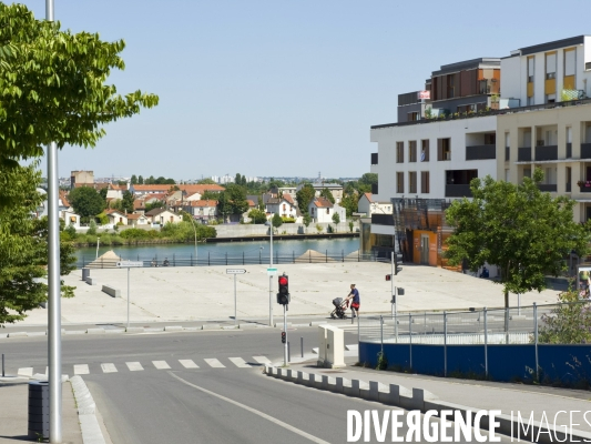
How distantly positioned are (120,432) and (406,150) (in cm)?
6083

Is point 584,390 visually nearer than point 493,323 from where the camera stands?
Yes

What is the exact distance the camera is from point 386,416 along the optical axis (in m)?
16.1

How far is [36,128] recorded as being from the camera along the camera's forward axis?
10.3 m

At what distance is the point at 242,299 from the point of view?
5590cm

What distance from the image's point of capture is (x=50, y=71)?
996 centimetres

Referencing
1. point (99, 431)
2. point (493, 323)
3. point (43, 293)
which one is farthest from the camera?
point (43, 293)

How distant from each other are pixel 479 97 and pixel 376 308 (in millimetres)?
27693

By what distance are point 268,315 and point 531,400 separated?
116 ft

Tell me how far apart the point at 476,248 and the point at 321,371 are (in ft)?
41.0

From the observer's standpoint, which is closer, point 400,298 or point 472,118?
point 400,298

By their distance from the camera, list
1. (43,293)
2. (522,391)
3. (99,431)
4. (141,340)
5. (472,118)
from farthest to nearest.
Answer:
(472,118) → (141,340) → (43,293) → (522,391) → (99,431)

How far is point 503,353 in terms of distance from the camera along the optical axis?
69.3 ft

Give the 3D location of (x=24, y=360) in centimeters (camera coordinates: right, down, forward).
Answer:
(-1025, 523, 3620)

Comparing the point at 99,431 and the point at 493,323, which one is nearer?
the point at 99,431

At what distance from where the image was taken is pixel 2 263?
25215 millimetres

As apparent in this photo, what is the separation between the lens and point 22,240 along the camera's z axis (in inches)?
864

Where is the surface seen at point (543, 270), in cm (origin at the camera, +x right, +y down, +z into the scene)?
(1026, 199, 3933)

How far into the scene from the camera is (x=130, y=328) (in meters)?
45.9

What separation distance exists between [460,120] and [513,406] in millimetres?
55766

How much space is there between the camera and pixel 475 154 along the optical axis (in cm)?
6791

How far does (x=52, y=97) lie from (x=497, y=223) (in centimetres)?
3077

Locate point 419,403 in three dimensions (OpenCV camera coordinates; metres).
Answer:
(2.16, 3.15, 16.56)
